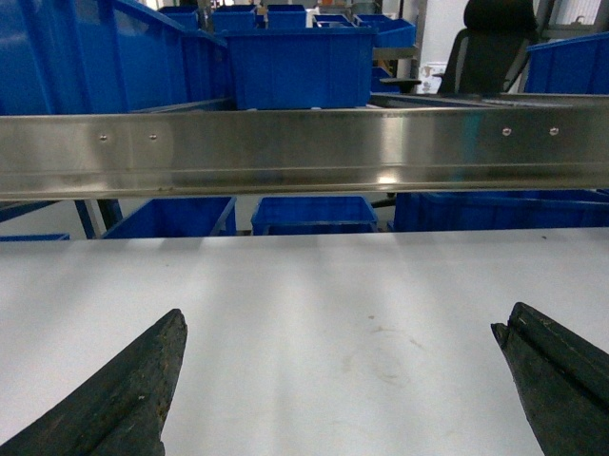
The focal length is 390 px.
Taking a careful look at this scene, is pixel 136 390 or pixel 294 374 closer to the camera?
pixel 136 390

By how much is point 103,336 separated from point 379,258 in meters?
0.325

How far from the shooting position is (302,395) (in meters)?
0.320

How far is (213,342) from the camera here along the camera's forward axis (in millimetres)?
375

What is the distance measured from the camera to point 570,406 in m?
0.080

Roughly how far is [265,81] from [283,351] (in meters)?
0.713

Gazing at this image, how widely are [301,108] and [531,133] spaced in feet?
1.907

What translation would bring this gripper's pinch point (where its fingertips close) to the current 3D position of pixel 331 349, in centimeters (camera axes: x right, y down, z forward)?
(0.7, 8.2, 26.5)

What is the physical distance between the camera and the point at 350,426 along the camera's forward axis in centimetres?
29.6

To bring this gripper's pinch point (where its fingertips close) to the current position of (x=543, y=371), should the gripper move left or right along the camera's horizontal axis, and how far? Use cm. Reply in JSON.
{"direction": "right", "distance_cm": 4.4}

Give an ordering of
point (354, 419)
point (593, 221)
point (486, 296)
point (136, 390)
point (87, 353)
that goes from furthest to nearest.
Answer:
point (593, 221)
point (486, 296)
point (87, 353)
point (354, 419)
point (136, 390)

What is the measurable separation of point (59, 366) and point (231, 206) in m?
1.051

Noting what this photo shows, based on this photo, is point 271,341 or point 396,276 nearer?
point 271,341

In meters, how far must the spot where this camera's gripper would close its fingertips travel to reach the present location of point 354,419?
0.235

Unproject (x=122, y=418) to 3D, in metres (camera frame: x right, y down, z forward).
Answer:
(-0.035, 0.033, 0.071)

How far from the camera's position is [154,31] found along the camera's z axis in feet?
2.156

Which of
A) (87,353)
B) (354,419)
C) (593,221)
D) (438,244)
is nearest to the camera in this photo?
(354,419)

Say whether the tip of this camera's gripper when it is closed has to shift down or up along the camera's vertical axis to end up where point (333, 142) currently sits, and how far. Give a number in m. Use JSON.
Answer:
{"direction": "up", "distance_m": 0.136}

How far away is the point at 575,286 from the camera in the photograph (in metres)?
0.449

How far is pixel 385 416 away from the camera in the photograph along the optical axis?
11.92 inches

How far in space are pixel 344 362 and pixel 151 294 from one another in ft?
0.786

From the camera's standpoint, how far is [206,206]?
147.3 centimetres

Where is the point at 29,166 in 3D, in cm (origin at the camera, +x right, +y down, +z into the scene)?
(-33.8, -8.7, 45.5)

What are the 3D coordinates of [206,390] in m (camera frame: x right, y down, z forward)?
(-0.091, 0.129, 0.326)

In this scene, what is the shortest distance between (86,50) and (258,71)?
47.2 centimetres

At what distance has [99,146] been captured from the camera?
0.446 meters

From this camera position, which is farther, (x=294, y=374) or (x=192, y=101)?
(x=192, y=101)
